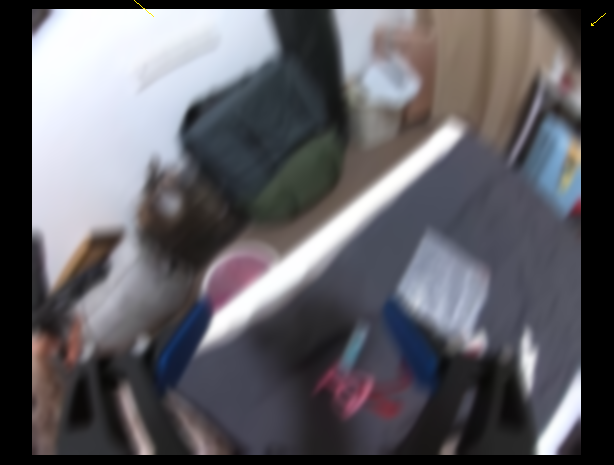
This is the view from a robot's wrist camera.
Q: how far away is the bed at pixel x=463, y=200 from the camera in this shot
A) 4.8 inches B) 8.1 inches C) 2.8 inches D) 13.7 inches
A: D) 13.7 inches
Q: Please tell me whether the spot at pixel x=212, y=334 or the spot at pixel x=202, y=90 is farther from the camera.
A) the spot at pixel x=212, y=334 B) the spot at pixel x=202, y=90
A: B) the spot at pixel x=202, y=90
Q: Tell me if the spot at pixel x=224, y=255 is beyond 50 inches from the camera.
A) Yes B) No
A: B) No
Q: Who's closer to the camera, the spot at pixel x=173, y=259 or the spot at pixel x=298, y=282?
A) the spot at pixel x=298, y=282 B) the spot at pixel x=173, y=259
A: A) the spot at pixel x=298, y=282
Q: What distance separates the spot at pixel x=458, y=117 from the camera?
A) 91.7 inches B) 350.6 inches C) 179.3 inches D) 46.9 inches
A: D) 46.9 inches
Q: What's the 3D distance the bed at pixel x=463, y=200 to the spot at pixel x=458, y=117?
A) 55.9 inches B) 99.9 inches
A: A) 55.9 inches
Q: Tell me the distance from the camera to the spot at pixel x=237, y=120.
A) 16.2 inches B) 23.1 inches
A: B) 23.1 inches
